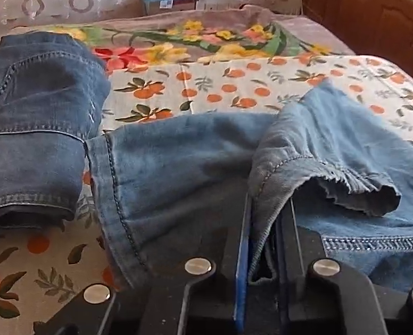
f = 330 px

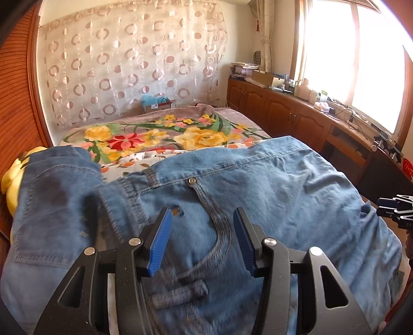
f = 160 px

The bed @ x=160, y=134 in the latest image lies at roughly 87 centimeters from the camera.
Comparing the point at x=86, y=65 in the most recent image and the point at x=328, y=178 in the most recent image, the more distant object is the point at x=86, y=65 in the most recent image.
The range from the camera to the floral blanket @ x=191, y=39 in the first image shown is 111 centimeters.
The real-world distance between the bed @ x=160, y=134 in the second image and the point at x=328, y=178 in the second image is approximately 84 centimeters.
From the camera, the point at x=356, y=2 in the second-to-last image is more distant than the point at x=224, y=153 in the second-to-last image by 131 centimeters.
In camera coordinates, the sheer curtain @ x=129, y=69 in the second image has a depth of 126 centimeters.
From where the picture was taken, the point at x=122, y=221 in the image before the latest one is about 19 centimeters away.
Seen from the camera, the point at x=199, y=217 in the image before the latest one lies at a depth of 19 centimeters.
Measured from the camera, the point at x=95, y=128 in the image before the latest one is 30 centimeters away.
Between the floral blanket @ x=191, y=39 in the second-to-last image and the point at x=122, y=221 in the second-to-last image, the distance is 103 centimeters.
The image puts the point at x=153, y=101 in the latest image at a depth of 150 centimeters.
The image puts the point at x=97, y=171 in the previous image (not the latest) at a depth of 20 centimeters.
